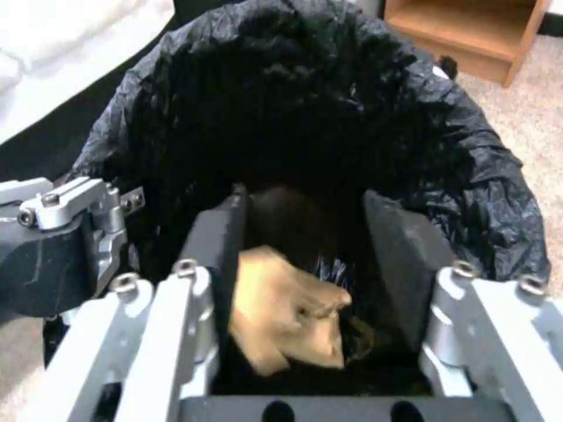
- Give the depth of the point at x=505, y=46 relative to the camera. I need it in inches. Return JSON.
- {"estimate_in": 31.5}
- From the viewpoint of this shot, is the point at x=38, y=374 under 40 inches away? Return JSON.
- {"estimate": true}
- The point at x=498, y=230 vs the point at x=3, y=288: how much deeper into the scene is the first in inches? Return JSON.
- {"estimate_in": 1.6}
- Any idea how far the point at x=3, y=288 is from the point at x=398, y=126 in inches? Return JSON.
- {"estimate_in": 9.7}
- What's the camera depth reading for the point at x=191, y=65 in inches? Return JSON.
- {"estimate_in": 8.7}
